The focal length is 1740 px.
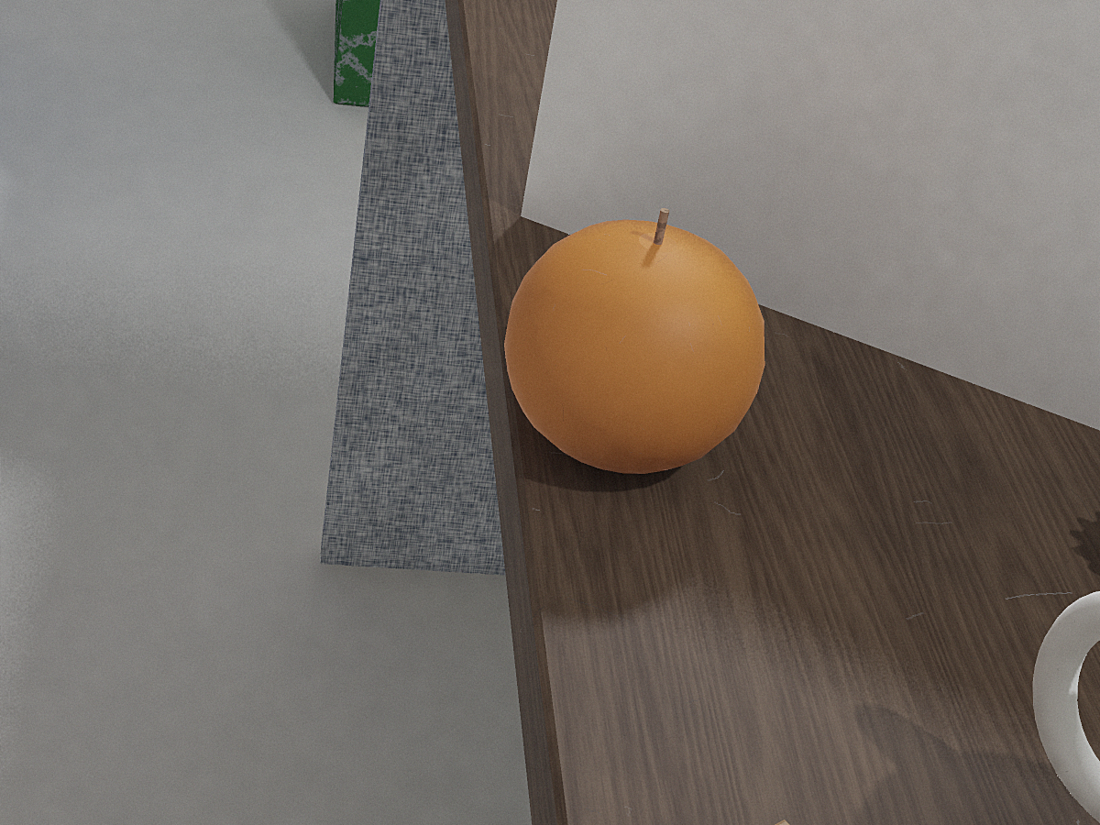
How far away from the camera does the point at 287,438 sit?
1.685 metres

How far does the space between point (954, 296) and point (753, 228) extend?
0.232 feet

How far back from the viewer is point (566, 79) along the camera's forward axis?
1.931ft

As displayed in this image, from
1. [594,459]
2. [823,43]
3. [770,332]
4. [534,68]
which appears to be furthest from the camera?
[534,68]

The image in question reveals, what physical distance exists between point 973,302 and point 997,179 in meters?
0.044

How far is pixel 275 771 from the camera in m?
1.339

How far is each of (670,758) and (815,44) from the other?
24.4 centimetres

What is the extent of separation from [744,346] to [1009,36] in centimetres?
13.3

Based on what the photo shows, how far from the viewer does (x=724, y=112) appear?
0.570m

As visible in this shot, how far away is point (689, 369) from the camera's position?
0.464 meters

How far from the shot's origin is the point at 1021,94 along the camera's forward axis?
525mm

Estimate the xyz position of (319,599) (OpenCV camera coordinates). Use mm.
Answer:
(-200, 163, 1505)

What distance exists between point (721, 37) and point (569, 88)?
0.194 feet

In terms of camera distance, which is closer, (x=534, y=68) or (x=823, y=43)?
(x=823, y=43)

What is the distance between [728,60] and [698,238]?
9.7 cm

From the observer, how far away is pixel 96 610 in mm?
1451

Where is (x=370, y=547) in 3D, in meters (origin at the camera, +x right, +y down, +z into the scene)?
(-0.159, 0.120, 1.538)

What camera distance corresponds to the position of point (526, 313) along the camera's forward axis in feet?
1.571

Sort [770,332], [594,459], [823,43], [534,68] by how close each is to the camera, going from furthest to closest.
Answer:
[534,68], [770,332], [823,43], [594,459]

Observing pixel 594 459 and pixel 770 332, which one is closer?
pixel 594 459

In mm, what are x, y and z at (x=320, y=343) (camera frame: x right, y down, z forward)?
(-242, -73, 1829)

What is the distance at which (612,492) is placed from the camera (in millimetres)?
497

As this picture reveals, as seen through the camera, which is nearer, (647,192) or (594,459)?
(594,459)
